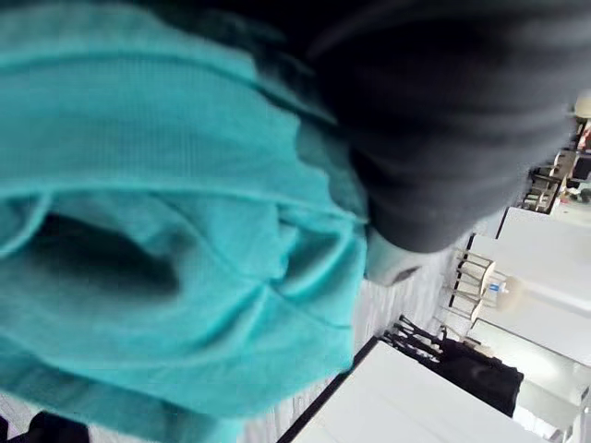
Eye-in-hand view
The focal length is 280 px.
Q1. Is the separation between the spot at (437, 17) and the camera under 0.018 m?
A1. no

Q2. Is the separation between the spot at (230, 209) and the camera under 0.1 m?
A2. yes

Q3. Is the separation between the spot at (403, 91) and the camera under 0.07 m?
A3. yes

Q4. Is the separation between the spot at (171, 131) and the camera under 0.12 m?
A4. yes

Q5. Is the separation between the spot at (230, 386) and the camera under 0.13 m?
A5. yes

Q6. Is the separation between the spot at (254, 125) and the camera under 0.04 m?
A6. no

